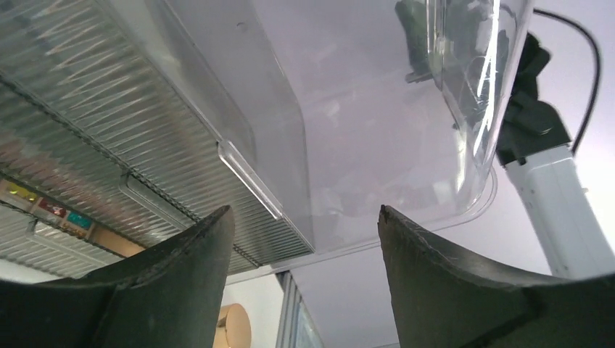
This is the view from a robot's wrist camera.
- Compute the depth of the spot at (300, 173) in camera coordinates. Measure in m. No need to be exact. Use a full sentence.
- The range from the camera to the spot at (300, 173) is 0.32 m.
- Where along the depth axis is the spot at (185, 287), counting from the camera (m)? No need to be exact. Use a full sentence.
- Seen from the camera, the spot at (185, 287) lies at a depth of 0.09 m.
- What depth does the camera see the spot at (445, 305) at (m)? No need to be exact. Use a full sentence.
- The range from the camera to the spot at (445, 305) is 0.08 m.
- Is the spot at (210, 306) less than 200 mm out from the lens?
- yes
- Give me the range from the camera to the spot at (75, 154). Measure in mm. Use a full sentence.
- Along the camera's viewing axis, the spot at (75, 154) is 141 mm out.
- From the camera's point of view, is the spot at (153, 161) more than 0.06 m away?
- yes
